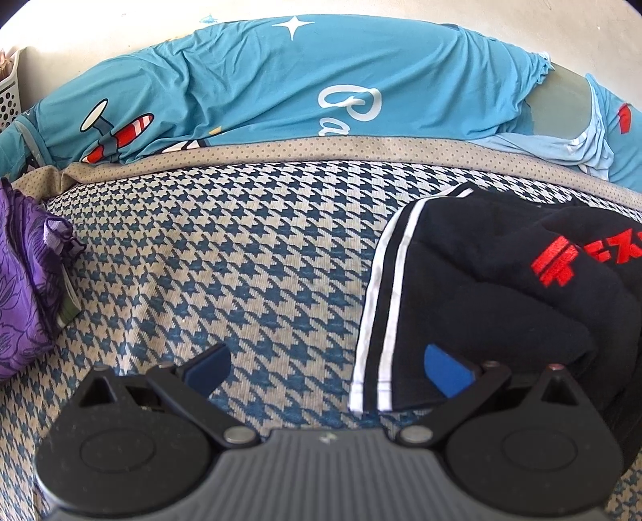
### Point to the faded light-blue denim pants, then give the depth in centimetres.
No faded light-blue denim pants in view, so I can't say.

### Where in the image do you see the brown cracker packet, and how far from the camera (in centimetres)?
I can't find the brown cracker packet in this picture.

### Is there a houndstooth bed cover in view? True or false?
True.

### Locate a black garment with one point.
(x=501, y=289)

